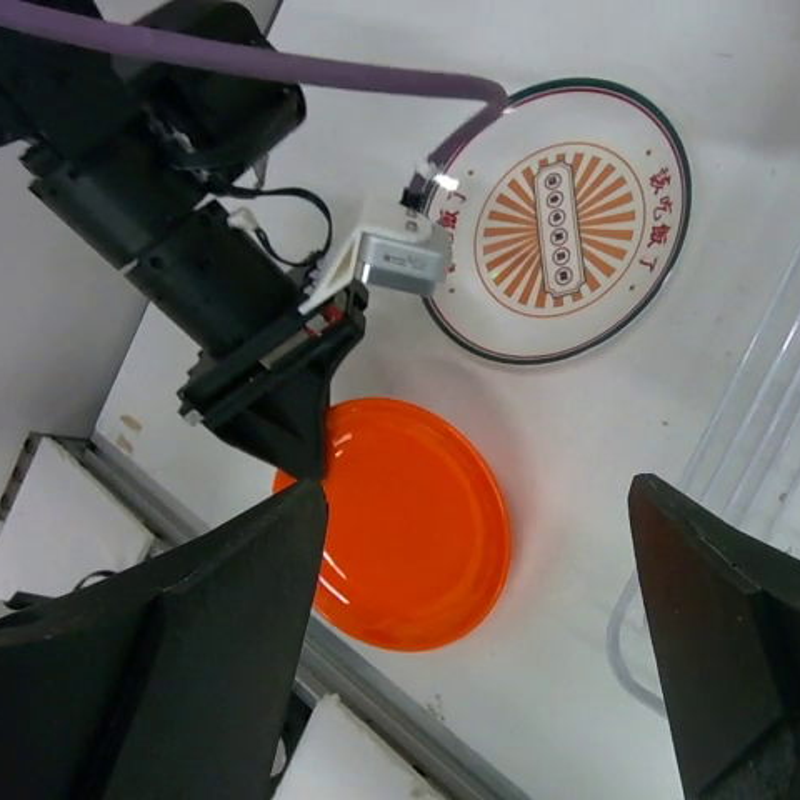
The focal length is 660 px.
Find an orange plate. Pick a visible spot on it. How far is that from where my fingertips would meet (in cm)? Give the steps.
Where the fingertips would meet: pixel (476, 490), depth: about 14.9 cm
Orange plate: pixel (417, 559), depth: about 39.0 cm
Ahead = object depth - fingertip depth = 39.0 - 14.9 = 24.1 cm
Right of the fingertips: about -4.4 cm
Down from the fingertips: about 7.2 cm
Distance = sqrt(ahead^2 + right^2 + down^2) = sqrt(24.1^2 + (-4.4)^2 + 7.2^2) = 25.5 cm
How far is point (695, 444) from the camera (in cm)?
34.7
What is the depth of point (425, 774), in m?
0.384
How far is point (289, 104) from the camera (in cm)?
31.1
